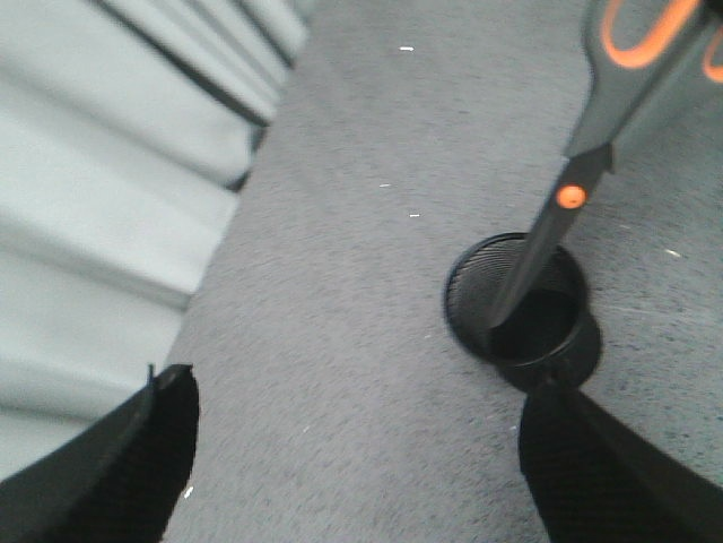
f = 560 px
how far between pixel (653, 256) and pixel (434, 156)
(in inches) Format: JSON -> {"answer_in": 8.6}
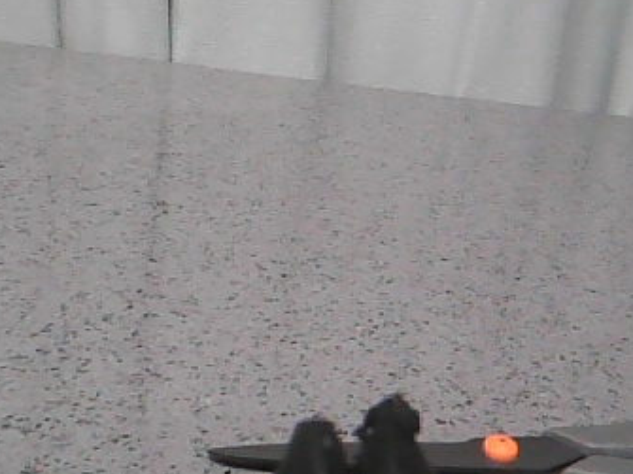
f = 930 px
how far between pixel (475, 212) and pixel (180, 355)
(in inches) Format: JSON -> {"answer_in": 7.6}
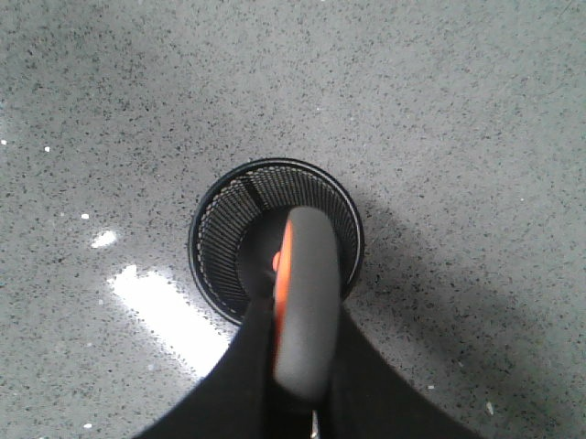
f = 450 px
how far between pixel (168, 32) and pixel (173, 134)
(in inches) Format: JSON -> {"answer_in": 3.5}
